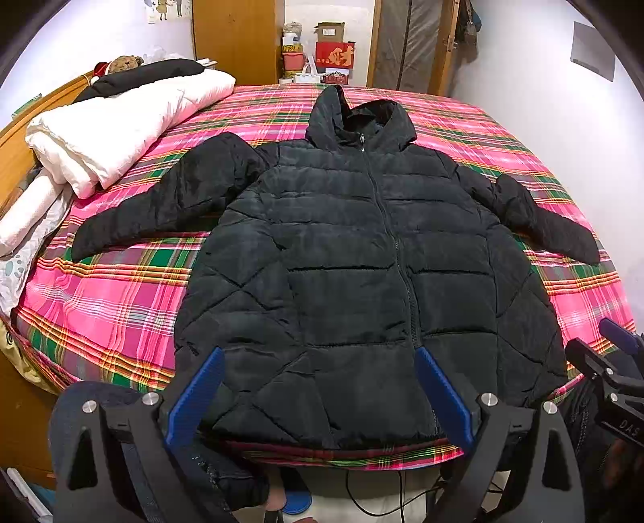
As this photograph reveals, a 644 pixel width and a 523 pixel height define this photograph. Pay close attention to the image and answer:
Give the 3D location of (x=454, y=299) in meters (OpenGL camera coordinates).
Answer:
(0.159, -0.027, -0.258)

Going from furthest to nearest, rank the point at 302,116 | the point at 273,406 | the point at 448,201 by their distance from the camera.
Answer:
the point at 302,116
the point at 448,201
the point at 273,406

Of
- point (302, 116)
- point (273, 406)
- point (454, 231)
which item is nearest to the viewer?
point (273, 406)

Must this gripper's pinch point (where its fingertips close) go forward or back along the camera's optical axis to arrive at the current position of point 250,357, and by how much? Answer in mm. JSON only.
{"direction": "forward", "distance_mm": 80}

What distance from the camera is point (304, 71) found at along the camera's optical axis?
1.845 m

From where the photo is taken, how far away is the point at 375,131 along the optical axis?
0.484 metres

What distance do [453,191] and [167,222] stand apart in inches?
19.83

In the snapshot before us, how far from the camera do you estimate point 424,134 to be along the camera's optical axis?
636 mm

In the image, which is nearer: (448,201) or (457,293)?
(457,293)

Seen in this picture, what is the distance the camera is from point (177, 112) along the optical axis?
63.8 cm

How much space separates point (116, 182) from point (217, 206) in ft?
1.521

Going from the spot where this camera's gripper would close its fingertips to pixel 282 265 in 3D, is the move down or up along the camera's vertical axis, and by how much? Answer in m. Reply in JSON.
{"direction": "up", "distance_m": 0.047}

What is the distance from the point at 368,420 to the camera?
193mm

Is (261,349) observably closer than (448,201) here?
Yes

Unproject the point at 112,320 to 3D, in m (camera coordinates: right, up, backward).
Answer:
(-0.290, -0.062, -0.254)

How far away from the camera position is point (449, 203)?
37.2 cm

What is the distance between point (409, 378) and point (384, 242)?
0.544 ft

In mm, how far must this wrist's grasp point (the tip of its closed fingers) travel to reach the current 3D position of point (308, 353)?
111

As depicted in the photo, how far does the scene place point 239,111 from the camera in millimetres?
743

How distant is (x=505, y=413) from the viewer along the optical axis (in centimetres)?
5.5

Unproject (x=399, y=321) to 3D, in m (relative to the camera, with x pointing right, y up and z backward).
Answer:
(0.085, -0.047, -0.247)

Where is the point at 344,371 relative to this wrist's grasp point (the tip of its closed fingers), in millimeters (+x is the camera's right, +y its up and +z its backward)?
(25, -55, -91)

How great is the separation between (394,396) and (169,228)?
390 mm

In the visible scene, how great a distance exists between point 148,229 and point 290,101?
0.794 meters

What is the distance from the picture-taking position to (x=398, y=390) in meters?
0.208

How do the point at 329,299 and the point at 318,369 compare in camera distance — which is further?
the point at 329,299

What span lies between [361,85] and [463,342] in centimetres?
300.7
